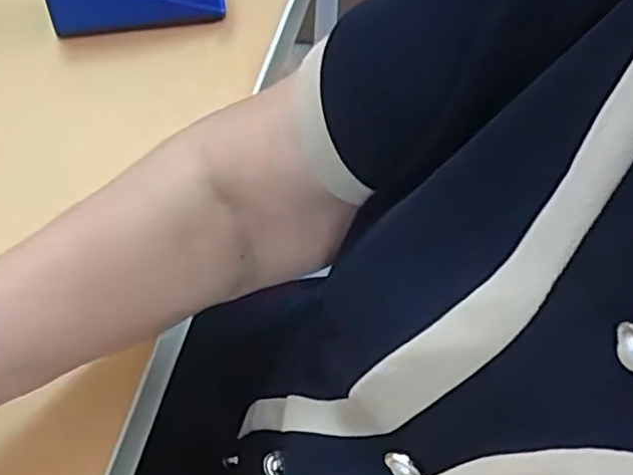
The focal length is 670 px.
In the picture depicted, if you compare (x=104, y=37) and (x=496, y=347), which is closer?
(x=496, y=347)

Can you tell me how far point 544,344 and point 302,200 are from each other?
5.91 inches

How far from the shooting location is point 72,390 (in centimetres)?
38.9

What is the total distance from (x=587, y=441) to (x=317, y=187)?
0.165m

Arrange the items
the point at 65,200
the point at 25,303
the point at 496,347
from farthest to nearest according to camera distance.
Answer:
the point at 65,200 > the point at 25,303 > the point at 496,347

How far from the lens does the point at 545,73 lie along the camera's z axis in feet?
0.733

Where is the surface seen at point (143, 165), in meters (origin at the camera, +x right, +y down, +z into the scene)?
(-0.090, -0.036, 0.341)

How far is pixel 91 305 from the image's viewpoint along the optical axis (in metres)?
0.323

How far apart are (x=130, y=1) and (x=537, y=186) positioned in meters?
0.454

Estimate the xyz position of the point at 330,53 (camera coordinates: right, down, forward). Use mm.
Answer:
(4, -79, 300)

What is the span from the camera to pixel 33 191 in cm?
56.4

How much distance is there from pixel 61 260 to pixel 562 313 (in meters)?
0.226

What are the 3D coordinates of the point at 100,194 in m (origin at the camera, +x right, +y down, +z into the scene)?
(-0.113, -0.022, 0.338)

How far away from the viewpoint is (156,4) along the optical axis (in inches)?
22.71

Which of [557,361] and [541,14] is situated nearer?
[557,361]

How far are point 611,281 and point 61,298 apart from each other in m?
0.239

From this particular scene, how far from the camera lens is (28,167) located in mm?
558

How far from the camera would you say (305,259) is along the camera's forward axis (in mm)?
367

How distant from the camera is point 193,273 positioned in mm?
347

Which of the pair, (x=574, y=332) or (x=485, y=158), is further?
(x=485, y=158)

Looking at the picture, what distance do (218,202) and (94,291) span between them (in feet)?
0.250

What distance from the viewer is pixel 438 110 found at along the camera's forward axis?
264mm

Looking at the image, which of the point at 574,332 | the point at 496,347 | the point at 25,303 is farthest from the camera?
the point at 25,303
